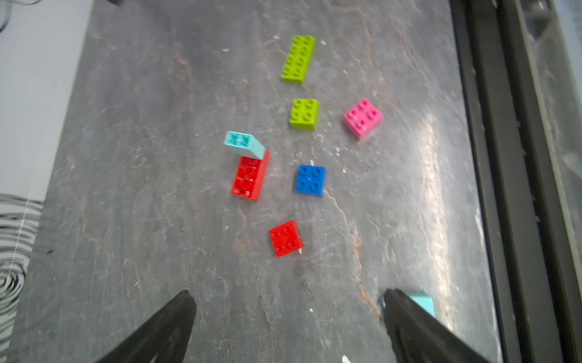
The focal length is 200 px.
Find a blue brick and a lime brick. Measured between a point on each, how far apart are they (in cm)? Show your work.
Blue brick: pixel (312, 174), depth ≈ 24.1 cm
Lime brick: pixel (304, 43), depth ≈ 29.0 cm
Difference in the image plane ≈ 17.8 cm
Depth difference = 29.0 - 24.1 = 4.9 cm
Distance = √(difference in the image plane² + depth difference²) = √(17.8² + 4.9²) = 18.5 cm
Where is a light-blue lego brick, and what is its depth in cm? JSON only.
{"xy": [245, 145], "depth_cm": 23.2}
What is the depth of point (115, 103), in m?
0.39
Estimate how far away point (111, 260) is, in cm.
32.4
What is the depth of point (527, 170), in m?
0.20
